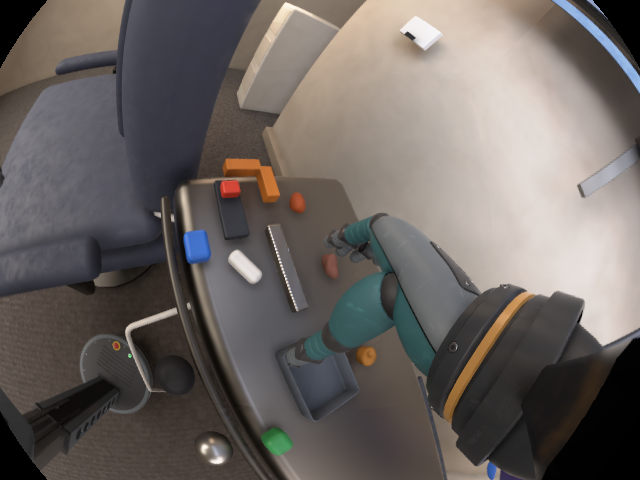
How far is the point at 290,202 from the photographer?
49.5 cm

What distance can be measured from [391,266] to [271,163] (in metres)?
2.126

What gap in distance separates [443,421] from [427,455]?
3.031 feet

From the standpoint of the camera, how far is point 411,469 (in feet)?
1.188

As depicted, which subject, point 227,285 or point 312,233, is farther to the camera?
point 312,233

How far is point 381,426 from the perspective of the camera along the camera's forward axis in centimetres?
39.3

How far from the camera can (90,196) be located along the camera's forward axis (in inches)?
15.91

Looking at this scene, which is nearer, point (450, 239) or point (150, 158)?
point (150, 158)

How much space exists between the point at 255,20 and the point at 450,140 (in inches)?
115.06

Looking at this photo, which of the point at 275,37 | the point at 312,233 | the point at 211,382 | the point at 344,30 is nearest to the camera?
the point at 211,382

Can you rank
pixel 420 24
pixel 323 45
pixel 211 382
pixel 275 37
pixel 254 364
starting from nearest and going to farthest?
pixel 211 382 → pixel 254 364 → pixel 420 24 → pixel 275 37 → pixel 323 45

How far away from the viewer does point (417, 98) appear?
3.026 ft

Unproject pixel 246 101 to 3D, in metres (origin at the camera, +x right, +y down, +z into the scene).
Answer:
(-0.825, -1.555, 2.022)

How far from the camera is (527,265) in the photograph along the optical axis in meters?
0.648

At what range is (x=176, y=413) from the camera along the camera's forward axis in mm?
823

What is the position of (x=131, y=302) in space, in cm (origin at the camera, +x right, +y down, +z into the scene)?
(-116.0, 38.5, 95.5)

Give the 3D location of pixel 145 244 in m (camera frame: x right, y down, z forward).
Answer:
(-0.595, 0.015, 0.581)

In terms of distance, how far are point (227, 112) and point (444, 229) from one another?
2342 mm

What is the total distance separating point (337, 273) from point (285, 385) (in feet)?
0.851

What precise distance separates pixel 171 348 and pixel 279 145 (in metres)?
1.958

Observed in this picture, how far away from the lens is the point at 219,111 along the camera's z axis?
191.4cm

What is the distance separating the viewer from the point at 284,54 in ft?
5.246

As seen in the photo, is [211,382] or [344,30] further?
[344,30]
